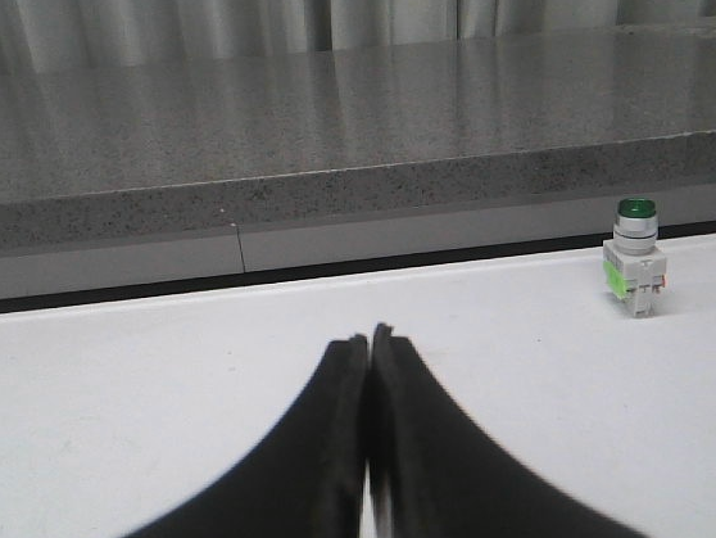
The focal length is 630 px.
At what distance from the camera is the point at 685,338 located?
16.76 inches

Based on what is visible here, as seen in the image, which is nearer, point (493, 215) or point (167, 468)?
point (167, 468)

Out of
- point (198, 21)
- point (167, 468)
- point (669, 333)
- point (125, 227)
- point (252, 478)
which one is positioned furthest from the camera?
point (198, 21)

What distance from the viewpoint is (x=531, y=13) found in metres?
1.095

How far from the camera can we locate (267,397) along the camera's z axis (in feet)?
1.344

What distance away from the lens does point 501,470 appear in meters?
0.075

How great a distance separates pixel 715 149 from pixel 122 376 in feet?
1.607

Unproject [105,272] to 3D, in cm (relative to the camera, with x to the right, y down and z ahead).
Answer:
(-21.1, 0.3, 53.4)

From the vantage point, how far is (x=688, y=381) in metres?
0.388

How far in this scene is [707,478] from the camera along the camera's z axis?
325mm

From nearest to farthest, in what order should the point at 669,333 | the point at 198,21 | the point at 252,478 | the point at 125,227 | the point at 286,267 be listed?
1. the point at 252,478
2. the point at 669,333
3. the point at 125,227
4. the point at 286,267
5. the point at 198,21

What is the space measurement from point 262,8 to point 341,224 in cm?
66.9

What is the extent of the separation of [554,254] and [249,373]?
0.280 m

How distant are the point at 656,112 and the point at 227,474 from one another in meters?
0.588

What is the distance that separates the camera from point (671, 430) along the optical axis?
35.5 cm

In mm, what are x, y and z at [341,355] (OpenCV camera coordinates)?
(-3, 16, 115)

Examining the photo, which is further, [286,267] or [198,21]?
[198,21]

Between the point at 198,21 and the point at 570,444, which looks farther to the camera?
the point at 198,21

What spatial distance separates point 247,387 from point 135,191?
0.184 metres

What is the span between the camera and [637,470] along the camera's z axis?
1.094 ft

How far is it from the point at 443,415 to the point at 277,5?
3.486 feet

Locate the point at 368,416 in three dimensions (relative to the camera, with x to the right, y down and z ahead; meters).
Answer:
(0.002, 0.026, 0.111)

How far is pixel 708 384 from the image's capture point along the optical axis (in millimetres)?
385
